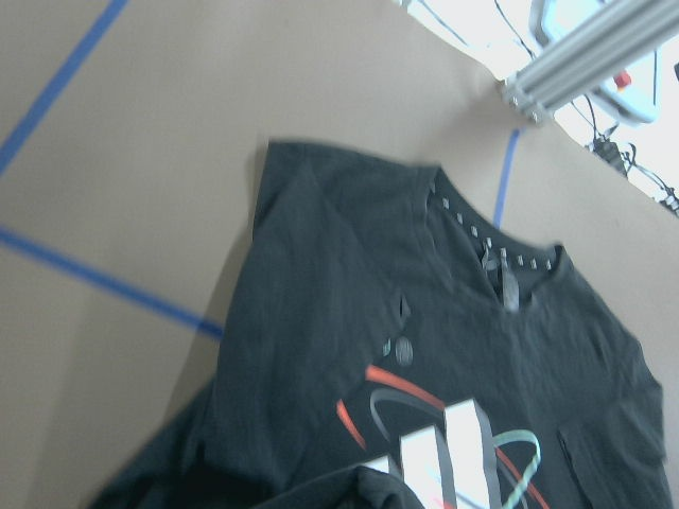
1. Checking: how far is the spot at pixel <125, 204> from my camera right now? Answer in m. Answer in a sentence.
It's roughly 0.349 m from the lens.
2. Need depth of the collar at <493, 249> from the camera. Answer in m. Tell me briefly.
Approximately 0.498 m.
3. Can you tell how far the spot at pixel <111, 459> is from the camera? Answer in m. Answer in a sentence.
Its depth is about 0.303 m.
